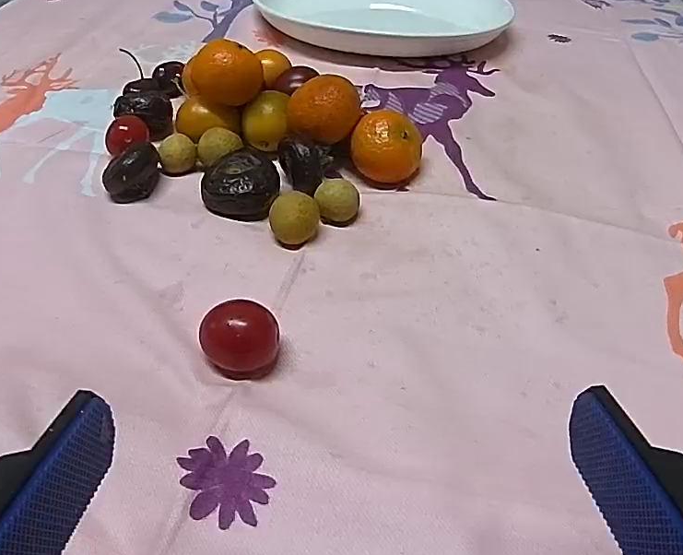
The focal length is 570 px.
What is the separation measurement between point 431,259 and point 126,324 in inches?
5.86

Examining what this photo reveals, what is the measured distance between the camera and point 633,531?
0.259ft

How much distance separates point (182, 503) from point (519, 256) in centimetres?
19.9

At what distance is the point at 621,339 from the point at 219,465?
0.599 ft

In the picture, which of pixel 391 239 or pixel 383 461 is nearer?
pixel 383 461

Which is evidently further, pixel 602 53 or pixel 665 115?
pixel 602 53

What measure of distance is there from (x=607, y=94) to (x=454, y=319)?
297 millimetres

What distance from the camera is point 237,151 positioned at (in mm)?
314

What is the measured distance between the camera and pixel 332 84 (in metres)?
0.32

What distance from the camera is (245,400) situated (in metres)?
0.21

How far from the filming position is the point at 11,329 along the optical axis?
0.23 metres

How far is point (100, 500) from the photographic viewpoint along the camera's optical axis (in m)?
0.17

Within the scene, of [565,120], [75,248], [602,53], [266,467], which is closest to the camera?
[266,467]

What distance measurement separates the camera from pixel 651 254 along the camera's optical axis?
28.2cm

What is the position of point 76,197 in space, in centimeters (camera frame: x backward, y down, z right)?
(-31.1, -4.5, -15.8)

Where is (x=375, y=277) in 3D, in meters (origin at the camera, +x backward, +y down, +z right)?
(-0.270, 0.000, 0.016)

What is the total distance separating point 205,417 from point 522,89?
0.36m

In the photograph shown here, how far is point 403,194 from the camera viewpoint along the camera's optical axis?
0.32 m

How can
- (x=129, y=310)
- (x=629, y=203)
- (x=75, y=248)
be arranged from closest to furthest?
(x=129, y=310)
(x=75, y=248)
(x=629, y=203)

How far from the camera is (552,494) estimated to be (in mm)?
182

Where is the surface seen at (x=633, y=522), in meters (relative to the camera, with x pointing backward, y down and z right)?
(-0.079, 0.041, 0.048)

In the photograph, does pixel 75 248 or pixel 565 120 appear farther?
pixel 565 120

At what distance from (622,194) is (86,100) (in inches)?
15.73
